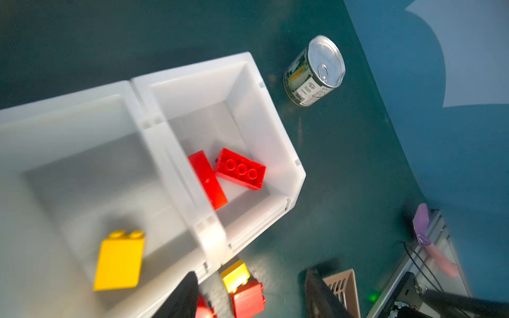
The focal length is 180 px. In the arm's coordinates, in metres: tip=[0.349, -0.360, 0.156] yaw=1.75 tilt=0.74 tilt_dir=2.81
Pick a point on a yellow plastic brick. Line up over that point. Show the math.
Yellow plastic brick: pixel (119, 261)
Going straight down, the gripper lands at: (218, 246)
Gap right in the image ≈ -0.078 m
Gap up in the image ≈ -0.013 m
Image right, in the arm's axes = (cos(yaw), sin(yaw)) = (cos(1.75), sin(1.75)) = (-0.178, 0.984)
Image up, in the arm's axes = (-sin(yaw), cos(yaw)) = (-0.984, -0.178)
Move = gap right × image right + gap up × image up = -0.078 × (-0.178, 0.984) + (-0.013) × (-0.984, -0.178) = (0.027, -0.074) m
Target = tip + move = (0.349, -0.360) + (0.027, -0.074) = (0.376, -0.434) m
Distance to move = √(0.027² + (-0.074)²) = 0.079 m
Lined up before moving (within 0.02 m)? 0.079 ≥ 0.02, so no
